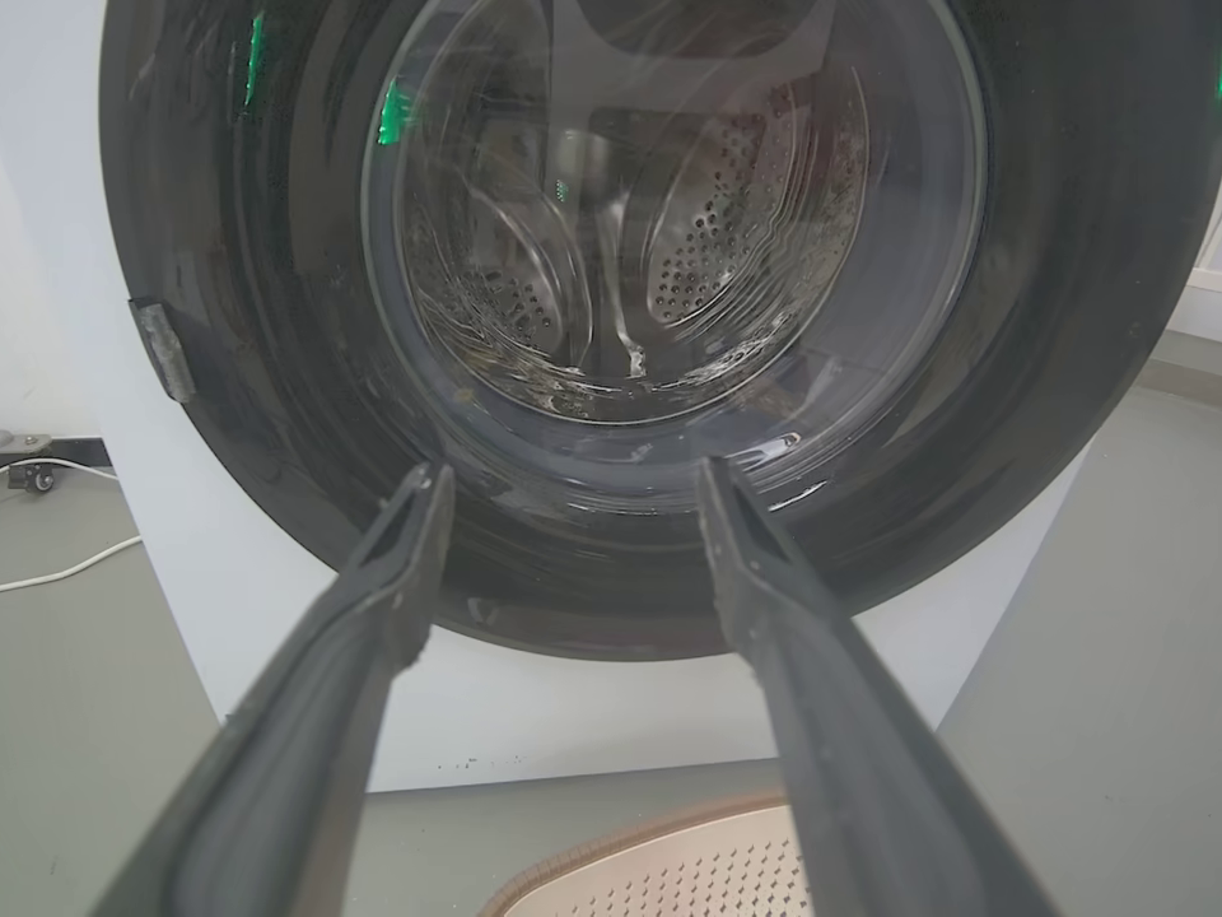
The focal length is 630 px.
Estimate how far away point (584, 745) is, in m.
0.52
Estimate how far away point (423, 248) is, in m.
0.33
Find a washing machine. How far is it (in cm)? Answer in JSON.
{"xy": [289, 224], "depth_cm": 27.9}
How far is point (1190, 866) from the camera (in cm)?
50.7
